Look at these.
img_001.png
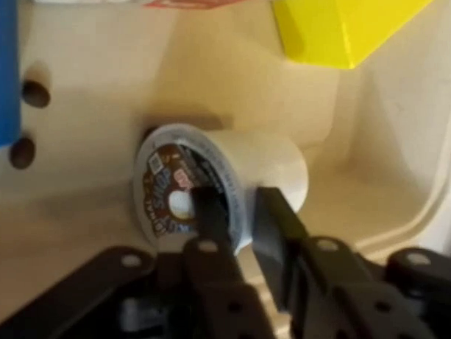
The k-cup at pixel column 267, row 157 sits 17.0 cm from the camera.
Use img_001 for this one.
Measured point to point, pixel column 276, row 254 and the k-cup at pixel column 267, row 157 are 3.7 cm apart.
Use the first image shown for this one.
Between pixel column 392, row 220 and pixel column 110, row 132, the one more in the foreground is pixel column 110, row 132.
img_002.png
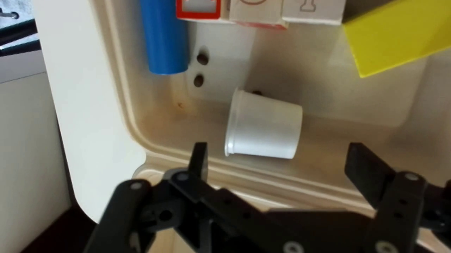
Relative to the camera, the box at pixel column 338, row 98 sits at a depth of 17.6 cm.
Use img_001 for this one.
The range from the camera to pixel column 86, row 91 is 17.0 cm.
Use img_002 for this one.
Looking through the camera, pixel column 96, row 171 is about 33.4 cm away.
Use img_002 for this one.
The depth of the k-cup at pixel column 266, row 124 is 15.6 cm.
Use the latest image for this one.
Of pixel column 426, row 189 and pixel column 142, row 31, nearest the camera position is pixel column 426, row 189.
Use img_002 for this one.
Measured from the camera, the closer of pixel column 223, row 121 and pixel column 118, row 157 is pixel column 223, row 121.
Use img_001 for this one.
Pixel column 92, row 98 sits 17.2 cm from the camera.
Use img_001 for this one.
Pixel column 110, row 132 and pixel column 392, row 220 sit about 13.0 cm from each other.
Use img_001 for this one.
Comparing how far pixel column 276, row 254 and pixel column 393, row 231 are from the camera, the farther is pixel column 393, row 231.
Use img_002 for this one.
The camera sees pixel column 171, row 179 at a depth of 11.4 cm.
